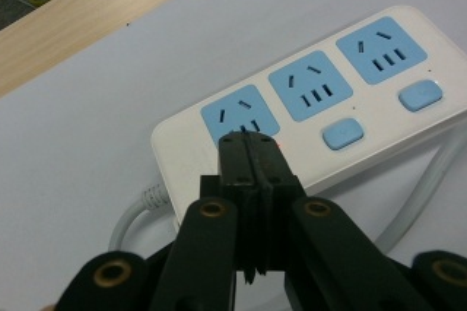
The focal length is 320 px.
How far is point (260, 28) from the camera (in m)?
0.22
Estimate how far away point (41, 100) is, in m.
0.24
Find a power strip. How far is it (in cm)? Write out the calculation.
Pixel: (375, 85)
Endpoints: (287, 57), (347, 176)
Size in pixels = sqrt((347 - 287)**2 + (176 - 57)**2) = 133 px
True size ~ 7.2 cm
Distance from the camera = focal length * true size / size in pixels = 320 * 7.2 / 133 = 17.3 cm
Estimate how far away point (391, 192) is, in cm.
17.3
